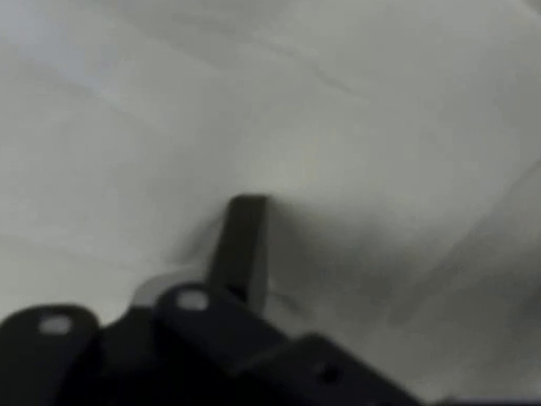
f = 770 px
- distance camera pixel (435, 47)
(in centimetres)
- ~14.4 cm
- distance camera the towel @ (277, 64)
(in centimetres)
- ~14.1 cm
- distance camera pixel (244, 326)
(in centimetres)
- ~11.2 cm
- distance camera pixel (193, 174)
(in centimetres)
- ~14.9 cm
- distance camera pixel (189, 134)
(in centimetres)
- ~14.5 cm
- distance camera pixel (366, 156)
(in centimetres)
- ~15.3 cm
